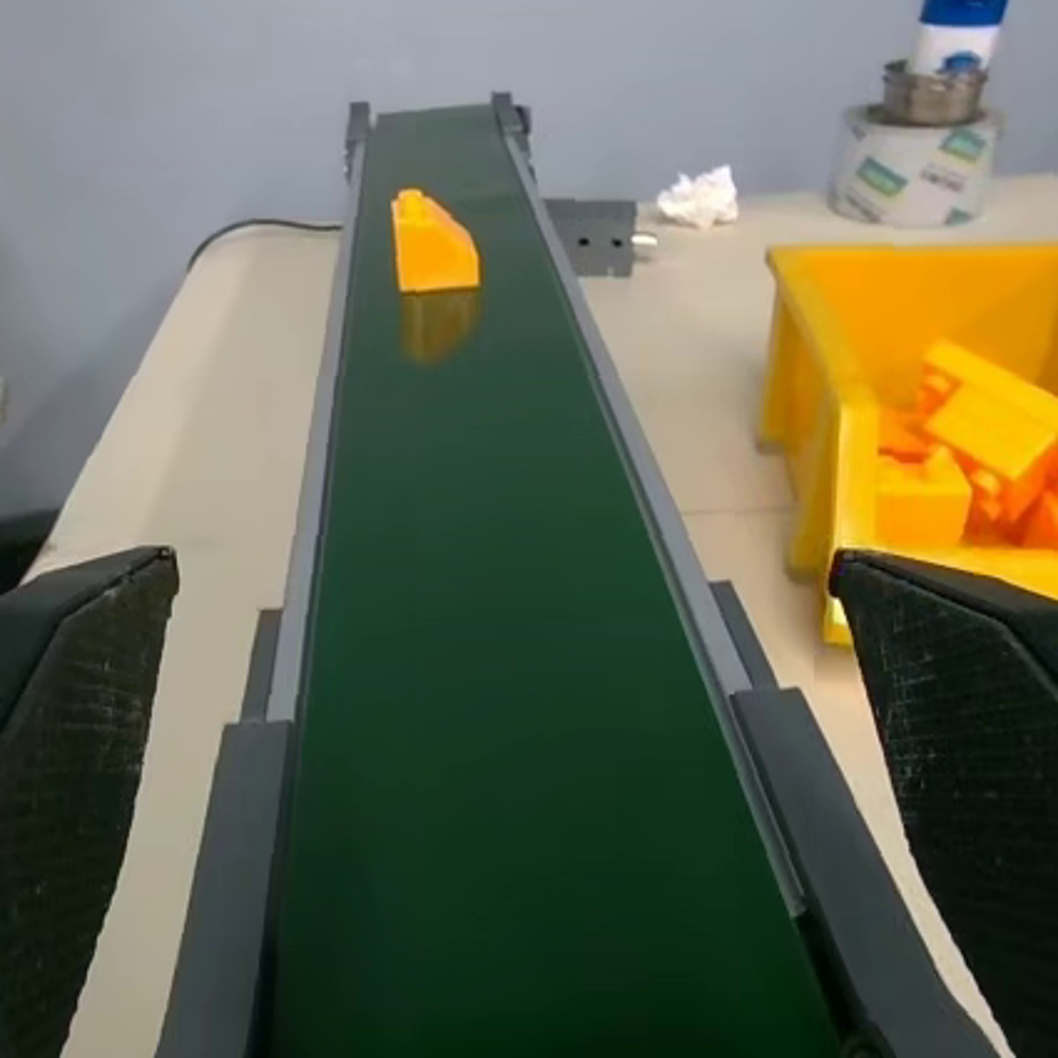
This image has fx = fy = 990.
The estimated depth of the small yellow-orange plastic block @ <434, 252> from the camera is 0.37m.
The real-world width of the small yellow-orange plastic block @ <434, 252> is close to 0.03m.
